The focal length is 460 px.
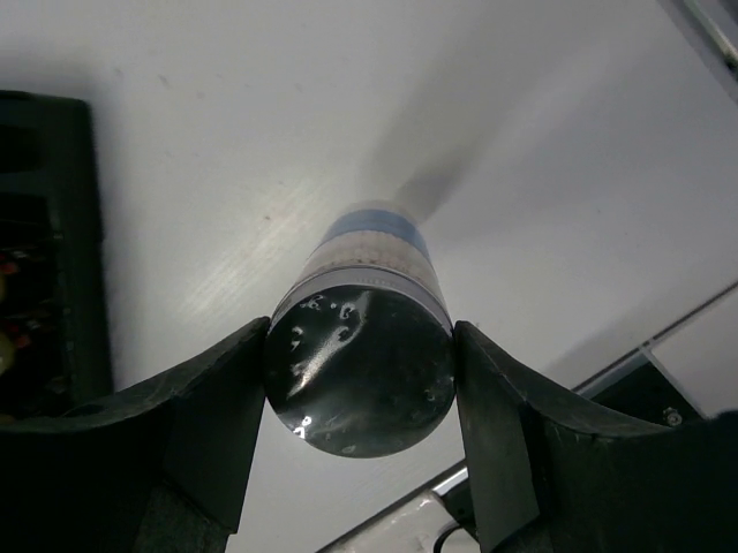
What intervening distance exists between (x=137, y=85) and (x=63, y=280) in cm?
15.3

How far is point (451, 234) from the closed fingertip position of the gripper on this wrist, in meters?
0.192

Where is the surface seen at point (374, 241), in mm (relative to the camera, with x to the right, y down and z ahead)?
(-2, -12, 165)

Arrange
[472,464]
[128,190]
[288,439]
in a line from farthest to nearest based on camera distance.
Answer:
[288,439]
[128,190]
[472,464]

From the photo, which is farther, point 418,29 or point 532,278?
point 532,278

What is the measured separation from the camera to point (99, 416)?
7.0 centimetres

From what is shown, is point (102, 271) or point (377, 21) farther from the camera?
point (102, 271)

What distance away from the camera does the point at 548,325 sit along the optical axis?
333 mm

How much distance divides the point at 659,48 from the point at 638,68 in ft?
0.050

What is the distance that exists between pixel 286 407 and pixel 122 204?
0.996 feet

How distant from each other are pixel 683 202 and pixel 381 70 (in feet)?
0.719

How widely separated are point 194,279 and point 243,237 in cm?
5.8

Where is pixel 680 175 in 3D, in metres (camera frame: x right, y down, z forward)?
(0.198, -0.064, 0.293)

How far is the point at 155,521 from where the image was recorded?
75 millimetres

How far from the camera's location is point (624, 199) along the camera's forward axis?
302 mm

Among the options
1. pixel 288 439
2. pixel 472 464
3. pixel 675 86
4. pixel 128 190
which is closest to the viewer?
pixel 472 464

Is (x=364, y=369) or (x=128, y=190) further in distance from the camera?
(x=128, y=190)

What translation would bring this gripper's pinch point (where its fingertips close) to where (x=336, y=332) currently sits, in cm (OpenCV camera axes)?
(-0.7, -0.2, -2.1)

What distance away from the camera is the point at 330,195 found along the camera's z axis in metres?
0.332

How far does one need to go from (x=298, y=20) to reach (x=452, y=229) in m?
0.178

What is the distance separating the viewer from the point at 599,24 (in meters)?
0.278

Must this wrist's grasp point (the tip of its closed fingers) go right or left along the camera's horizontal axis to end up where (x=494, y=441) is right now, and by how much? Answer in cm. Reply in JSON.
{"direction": "right", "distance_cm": 2.9}

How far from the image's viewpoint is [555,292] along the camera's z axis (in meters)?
0.326

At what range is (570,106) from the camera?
0.960 feet

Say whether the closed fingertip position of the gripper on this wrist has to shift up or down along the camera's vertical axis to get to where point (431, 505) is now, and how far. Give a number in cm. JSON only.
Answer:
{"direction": "down", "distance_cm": 17.9}

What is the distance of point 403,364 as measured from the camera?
128 millimetres

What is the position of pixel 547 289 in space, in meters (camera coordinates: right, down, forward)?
(0.122, 0.011, 0.326)
